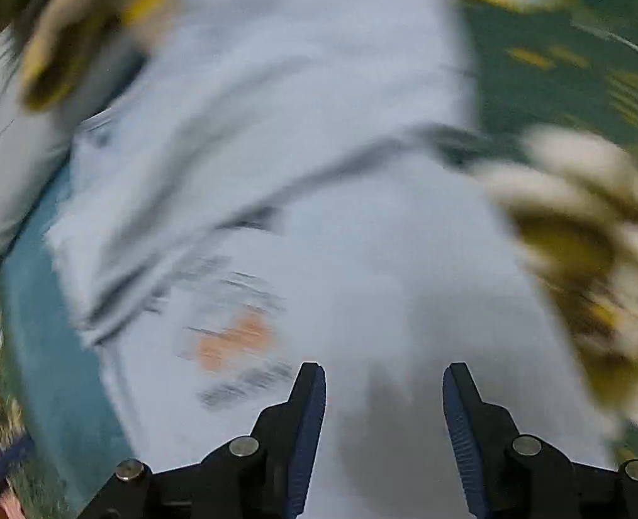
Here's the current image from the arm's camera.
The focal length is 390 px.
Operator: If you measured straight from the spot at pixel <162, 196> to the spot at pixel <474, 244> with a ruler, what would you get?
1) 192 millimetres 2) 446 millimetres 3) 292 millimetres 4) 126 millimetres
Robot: 1
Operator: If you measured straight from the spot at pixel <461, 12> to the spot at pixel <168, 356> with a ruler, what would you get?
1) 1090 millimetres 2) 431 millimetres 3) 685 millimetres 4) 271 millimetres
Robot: 4
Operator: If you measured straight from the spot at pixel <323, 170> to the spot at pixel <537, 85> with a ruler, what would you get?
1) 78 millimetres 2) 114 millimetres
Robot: 2
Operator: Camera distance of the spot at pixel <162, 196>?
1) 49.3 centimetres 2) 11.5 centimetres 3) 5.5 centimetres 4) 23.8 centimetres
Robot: 4
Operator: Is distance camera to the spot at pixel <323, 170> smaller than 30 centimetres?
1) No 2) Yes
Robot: 2
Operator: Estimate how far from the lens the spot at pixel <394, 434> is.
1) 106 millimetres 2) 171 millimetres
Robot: 2
